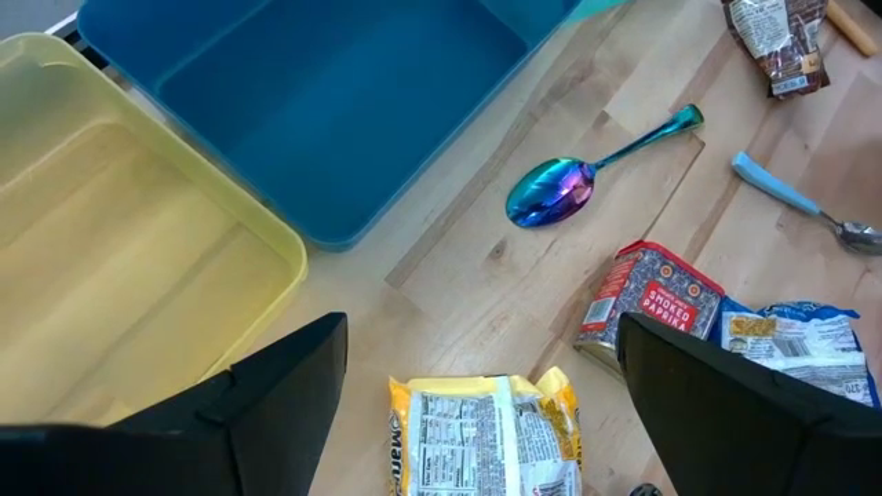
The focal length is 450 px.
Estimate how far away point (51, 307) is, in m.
0.250
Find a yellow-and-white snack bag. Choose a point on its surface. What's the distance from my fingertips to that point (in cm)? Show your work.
Where the fingertips would meet: at (486, 330), depth ≈ 11.0 cm
Yellow-and-white snack bag: at (485, 430), depth ≈ 25.0 cm
Ahead = object depth - fingertip depth = 25.0 - 11.0 = 14.0 cm
Right of the fingertips ≈ 1.3 cm
Down from the fingertips ≈ 8.1 cm
Straight-line distance = √(ahead² + right² + down²) = √(14.0² + 1.3² + 8.1²) = 16.2 cm
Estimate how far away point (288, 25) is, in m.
0.321
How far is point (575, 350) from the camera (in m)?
0.309
